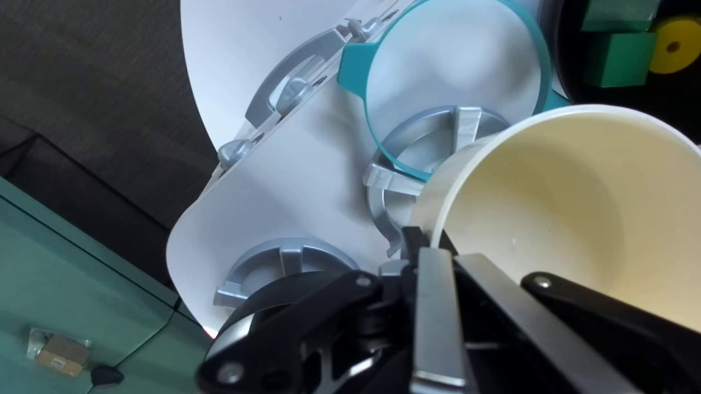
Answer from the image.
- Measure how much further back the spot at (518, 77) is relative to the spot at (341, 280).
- 16.7 centimeters
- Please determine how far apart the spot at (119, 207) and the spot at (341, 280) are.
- 184.6 centimeters
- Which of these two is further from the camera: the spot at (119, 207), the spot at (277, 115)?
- the spot at (119, 207)
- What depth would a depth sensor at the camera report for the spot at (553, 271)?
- 21.2 centimeters
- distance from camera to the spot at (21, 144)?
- 151.7 centimeters
